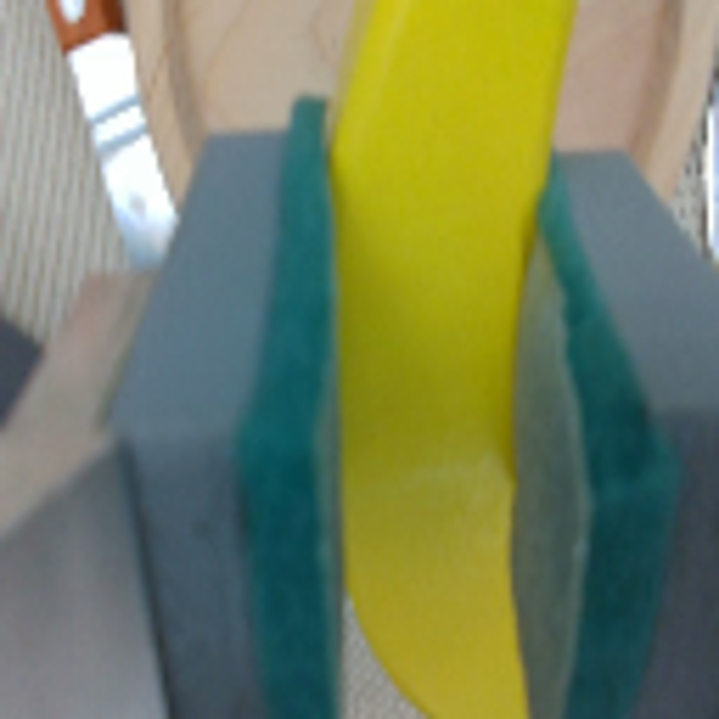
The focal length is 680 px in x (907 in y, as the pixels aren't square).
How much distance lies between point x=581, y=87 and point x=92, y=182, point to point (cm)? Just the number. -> 12.5
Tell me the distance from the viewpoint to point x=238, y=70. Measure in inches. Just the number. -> 6.6
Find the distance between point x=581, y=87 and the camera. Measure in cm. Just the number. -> 16.3
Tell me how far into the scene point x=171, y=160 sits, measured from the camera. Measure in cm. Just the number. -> 16.1
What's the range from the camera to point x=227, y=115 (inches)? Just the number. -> 6.7
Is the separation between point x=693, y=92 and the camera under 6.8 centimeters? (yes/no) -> No.
